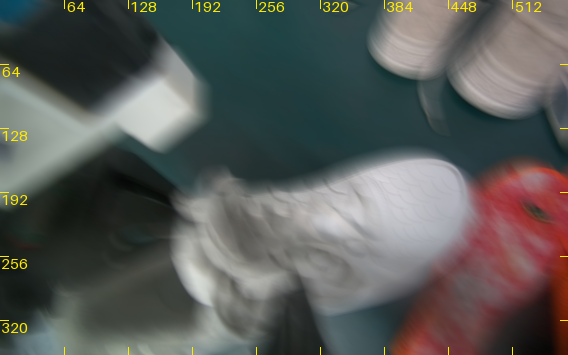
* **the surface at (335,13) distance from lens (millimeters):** 303
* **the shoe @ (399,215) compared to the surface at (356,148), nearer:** shoe @ (399,215)
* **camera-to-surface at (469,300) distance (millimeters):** 172
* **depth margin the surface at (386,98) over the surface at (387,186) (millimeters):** 99
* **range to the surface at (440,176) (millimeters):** 153
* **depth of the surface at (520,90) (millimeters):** 188
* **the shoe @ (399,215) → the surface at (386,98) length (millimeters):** 162
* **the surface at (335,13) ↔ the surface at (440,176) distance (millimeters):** 279
